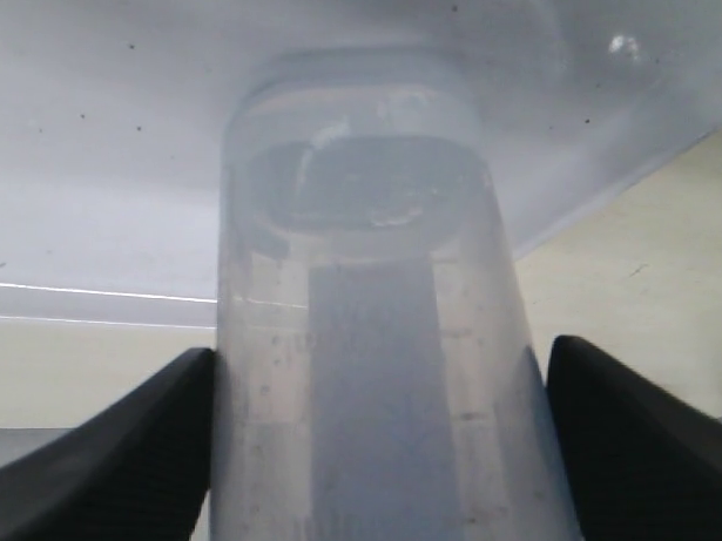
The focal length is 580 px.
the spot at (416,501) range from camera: 3.5 inches.
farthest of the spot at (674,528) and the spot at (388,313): The spot at (388,313).
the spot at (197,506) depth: 4.3 inches.
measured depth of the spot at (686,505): 2.9 inches.
